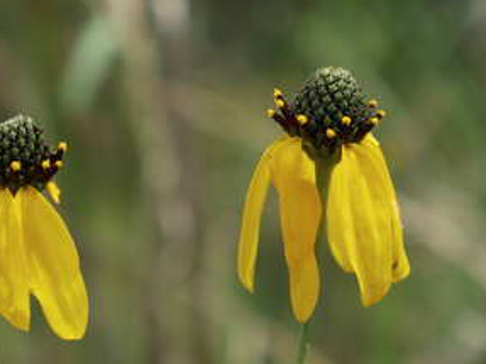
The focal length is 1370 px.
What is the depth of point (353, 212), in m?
0.197
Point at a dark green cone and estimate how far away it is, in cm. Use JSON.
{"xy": [17, 149], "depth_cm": 20.3}
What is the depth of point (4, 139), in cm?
20.4
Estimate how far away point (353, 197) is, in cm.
19.8
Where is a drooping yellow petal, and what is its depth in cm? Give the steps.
Position in the image: (298, 224)
Endpoints: (292, 139), (305, 320)
Apparent size = sqrt((305 - 292)^2 + (320 - 139)^2) = 181 px
True size: about 2.6 cm
Distance from the camera = focal length * true size / apparent size = 1370 * 2.6 / 181 = 19.7 cm
